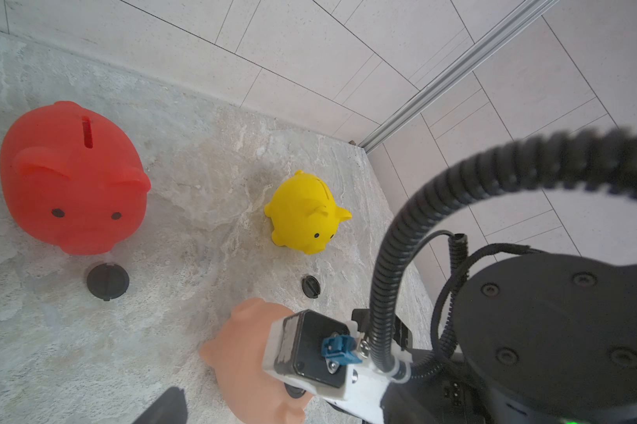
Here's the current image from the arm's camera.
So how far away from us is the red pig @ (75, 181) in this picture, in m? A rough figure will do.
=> The red pig @ (75, 181) sits about 0.19 meters away.
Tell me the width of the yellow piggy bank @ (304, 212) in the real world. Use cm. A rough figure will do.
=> Somewhere near 11 centimeters.
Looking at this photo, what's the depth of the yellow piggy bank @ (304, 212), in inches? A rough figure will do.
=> 15 inches, roughly.
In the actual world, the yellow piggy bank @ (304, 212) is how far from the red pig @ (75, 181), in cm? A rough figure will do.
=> Looks like 25 centimeters.
